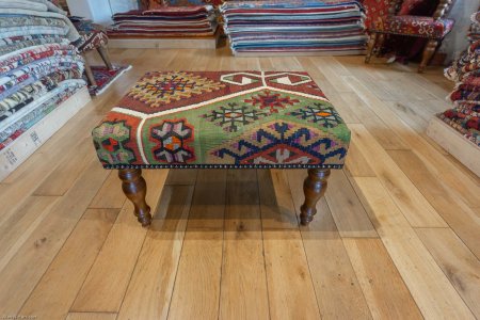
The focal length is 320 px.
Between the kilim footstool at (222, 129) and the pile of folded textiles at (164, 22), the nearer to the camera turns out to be the kilim footstool.
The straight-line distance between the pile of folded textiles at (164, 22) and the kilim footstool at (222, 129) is 2.83 metres.
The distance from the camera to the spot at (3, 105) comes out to 1.35 metres.
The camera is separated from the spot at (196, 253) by 1.04 metres.
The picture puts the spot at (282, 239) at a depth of 1.08 metres.
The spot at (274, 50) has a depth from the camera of 3.04 metres.
